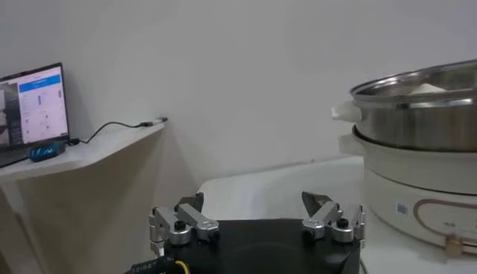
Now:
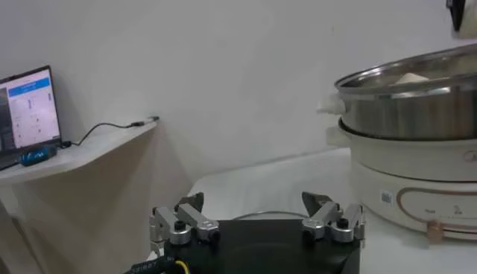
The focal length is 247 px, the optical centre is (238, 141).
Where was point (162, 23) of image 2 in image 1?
[176, 25]
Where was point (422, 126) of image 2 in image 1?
[444, 136]
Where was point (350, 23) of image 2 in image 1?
[364, 32]
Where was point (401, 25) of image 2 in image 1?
[415, 36]
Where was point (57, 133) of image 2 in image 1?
[65, 130]
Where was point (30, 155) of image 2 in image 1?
[39, 151]
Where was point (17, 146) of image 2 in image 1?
[24, 141]
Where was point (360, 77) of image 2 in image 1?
[376, 85]
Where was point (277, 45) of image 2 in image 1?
[289, 50]
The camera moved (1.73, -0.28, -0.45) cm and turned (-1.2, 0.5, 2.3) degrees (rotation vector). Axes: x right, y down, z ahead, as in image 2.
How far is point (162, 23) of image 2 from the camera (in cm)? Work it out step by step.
In image 1: (176, 25)
Lens distortion: small
Corrected for the turn = (176, 25) rotated by (1.2, -0.5, -2.3) degrees = (168, 21)
Shift in x = 168 - 162 = 6 px, too small to triangulate
Estimated depth ~ 69.1 cm
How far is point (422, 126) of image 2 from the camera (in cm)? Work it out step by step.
In image 1: (444, 136)
Lens distortion: small
Corrected for the turn = (444, 136) rotated by (1.2, -0.5, -2.3) degrees = (440, 123)
Shift in x = 440 - 422 = 18 px
Pixels from centre = 440 - 238 = 202 px
Depth = (focal length * move right - pixels from centre * move ahead) / shift = (247 * 1.73 - 202 * (-0.45)) / 18 = (427.31 - (-90.9)) / 18 = 518.21 / 18 = 28.8 cm
